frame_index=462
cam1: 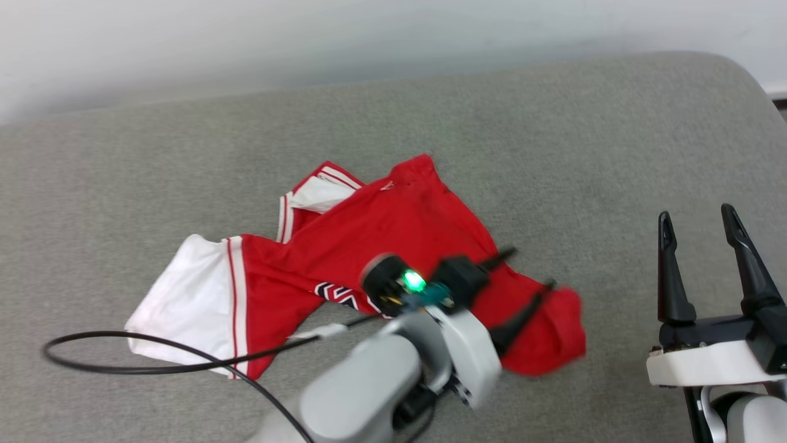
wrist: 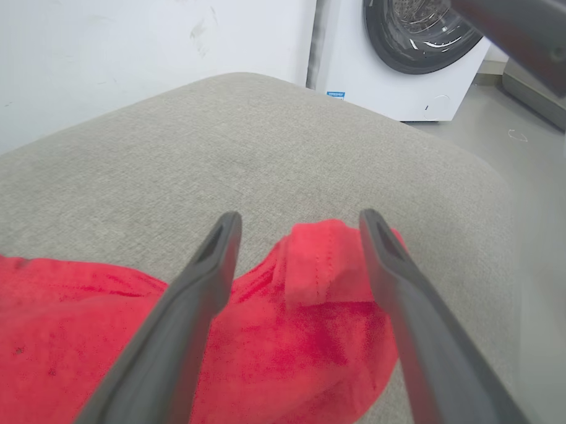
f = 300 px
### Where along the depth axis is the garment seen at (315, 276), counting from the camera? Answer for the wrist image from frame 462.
13.2 cm

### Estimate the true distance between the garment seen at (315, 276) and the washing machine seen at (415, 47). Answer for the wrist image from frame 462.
124.7 cm

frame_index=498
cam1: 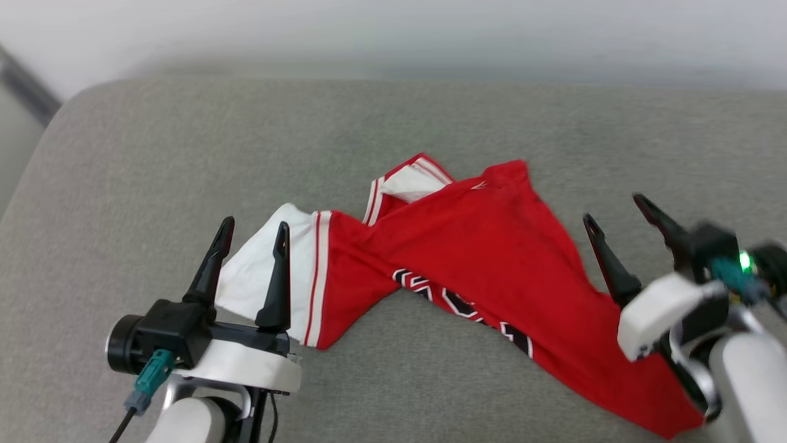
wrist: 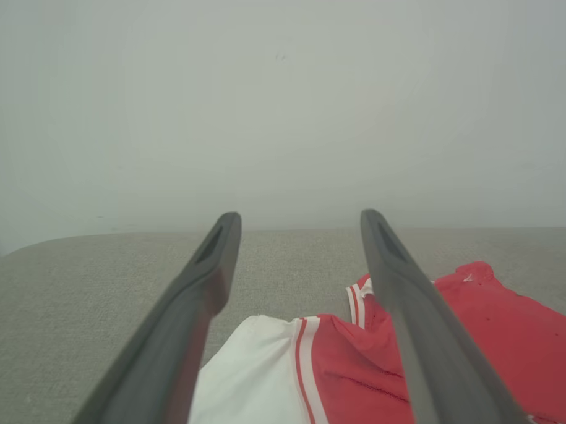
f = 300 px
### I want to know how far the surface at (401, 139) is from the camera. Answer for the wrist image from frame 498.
58.6 cm

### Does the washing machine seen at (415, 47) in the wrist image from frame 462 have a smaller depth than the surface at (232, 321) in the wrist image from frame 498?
nope

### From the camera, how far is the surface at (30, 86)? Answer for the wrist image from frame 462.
45.9 cm

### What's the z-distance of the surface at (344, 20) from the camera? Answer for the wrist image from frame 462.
99.9 cm

